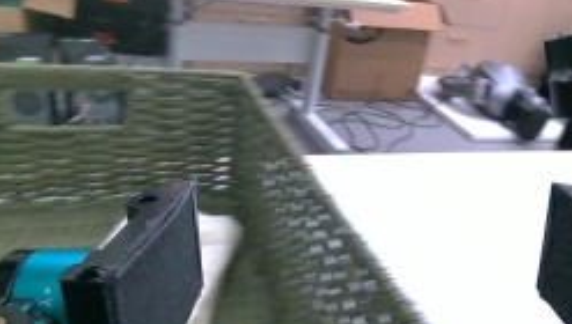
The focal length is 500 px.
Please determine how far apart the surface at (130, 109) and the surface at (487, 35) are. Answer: 321.7 centimetres
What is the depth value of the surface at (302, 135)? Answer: 220.3 centimetres
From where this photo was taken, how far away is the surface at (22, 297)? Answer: 7.9 centimetres
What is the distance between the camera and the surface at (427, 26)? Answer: 257.6 centimetres
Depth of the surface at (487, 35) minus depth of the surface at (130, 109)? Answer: 278.4 centimetres
